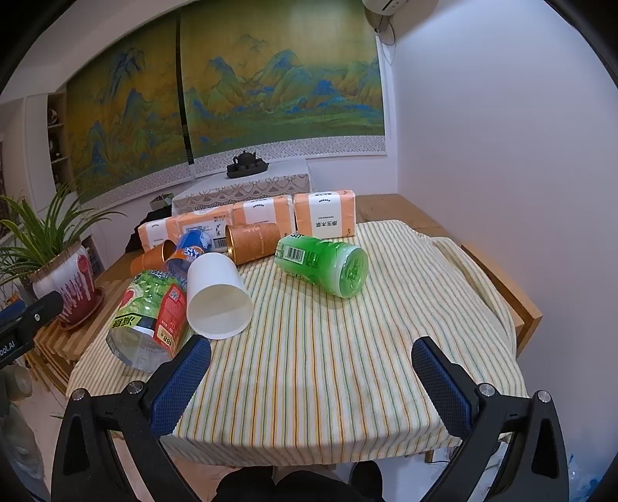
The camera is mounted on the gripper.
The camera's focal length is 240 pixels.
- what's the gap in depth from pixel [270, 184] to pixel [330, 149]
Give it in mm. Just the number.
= 553
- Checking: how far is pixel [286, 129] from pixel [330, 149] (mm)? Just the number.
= 347
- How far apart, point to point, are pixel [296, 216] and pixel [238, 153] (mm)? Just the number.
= 1455
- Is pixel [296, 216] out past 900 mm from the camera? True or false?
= False.
